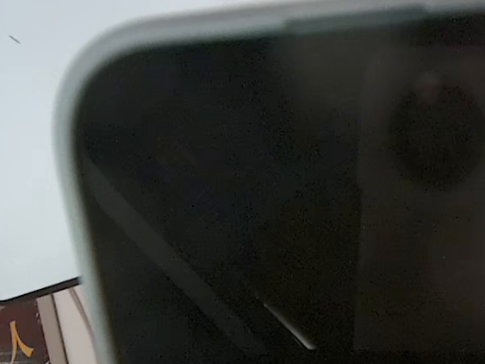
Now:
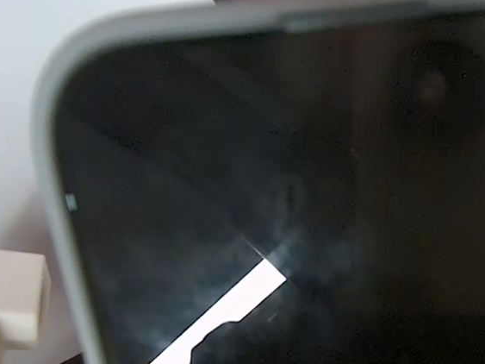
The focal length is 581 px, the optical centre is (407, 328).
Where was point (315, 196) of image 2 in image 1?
moved
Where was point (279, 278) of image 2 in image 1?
moved
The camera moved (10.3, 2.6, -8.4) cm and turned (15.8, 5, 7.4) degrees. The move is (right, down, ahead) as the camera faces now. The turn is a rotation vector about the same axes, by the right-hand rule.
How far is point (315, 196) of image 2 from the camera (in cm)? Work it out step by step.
Match in image 1: it moved, so can't triangulate
Depth ≈ 6.5 cm
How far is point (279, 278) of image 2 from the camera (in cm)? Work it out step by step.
Match in image 1: it moved, so can't triangulate
Depth ≈ 6.8 cm
